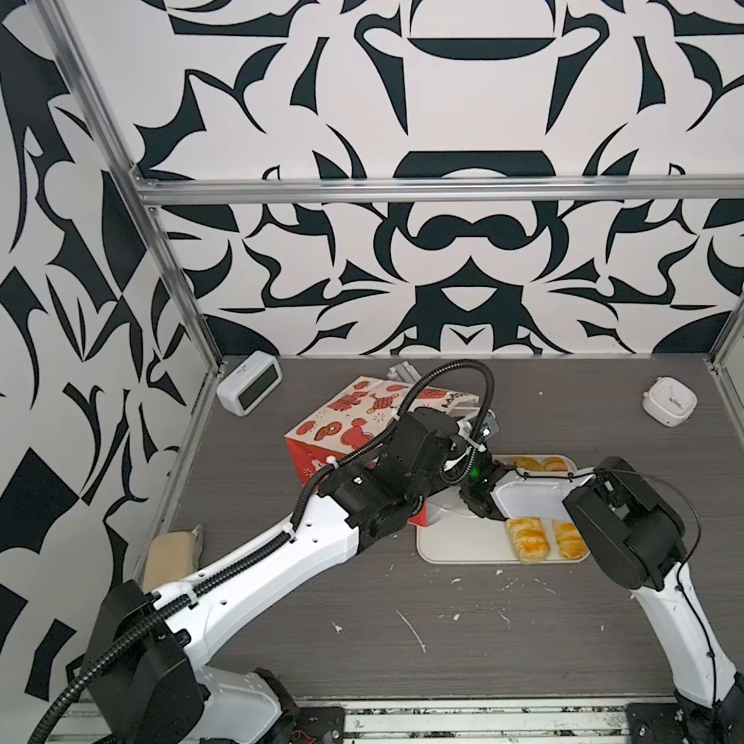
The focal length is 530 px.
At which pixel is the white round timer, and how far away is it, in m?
(669, 401), 1.110 m
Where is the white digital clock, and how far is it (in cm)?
(250, 380), 108.9 cm
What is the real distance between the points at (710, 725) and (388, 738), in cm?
42.8
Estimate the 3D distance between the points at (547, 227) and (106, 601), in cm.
92.4
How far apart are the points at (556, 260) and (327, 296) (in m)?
0.49
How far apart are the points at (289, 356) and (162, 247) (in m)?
0.36
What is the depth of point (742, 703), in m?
0.66
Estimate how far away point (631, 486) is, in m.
0.62
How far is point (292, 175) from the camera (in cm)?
94.6
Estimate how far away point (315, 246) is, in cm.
106.0
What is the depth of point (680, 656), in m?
0.64
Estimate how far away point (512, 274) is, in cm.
111.4
